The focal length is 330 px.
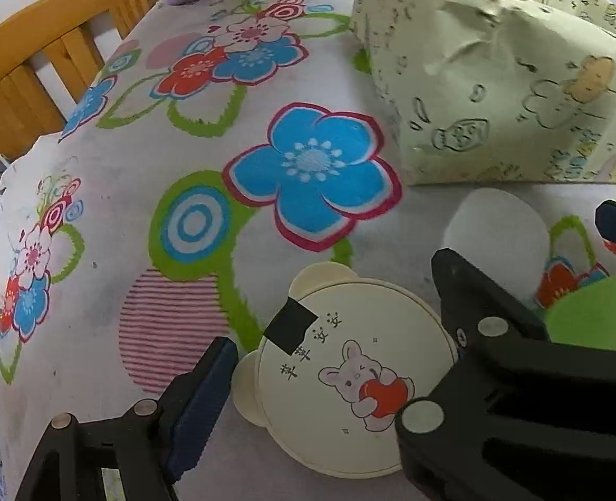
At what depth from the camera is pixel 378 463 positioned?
0.297 feet

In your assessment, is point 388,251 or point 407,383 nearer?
point 407,383

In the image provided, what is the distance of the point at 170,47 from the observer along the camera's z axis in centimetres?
25.0

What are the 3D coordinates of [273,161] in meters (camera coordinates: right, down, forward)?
(-0.018, -0.046, 0.163)

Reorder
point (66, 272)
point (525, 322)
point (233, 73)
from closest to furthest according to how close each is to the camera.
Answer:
point (525, 322) < point (66, 272) < point (233, 73)

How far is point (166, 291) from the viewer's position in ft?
0.448

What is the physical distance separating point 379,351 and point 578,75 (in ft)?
0.412

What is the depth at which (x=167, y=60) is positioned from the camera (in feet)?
0.777

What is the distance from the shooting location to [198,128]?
183mm

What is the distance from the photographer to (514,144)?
0.368 ft

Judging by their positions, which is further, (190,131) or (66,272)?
(190,131)

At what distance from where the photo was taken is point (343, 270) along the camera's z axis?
4.90 inches

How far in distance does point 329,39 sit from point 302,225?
0.177 meters

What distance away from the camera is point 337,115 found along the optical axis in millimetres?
175

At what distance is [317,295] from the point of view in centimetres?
12.0

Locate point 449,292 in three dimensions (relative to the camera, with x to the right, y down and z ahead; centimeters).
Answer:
(4.0, 1.2, 8.5)

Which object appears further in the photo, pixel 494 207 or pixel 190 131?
pixel 190 131

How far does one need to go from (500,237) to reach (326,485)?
0.119 metres

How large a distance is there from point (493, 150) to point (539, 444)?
118 millimetres

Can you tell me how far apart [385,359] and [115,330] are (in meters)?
0.120

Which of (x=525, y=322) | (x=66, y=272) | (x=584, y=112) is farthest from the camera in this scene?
(x=66, y=272)

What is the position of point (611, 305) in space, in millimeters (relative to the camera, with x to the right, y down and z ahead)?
(144, 26, 102)
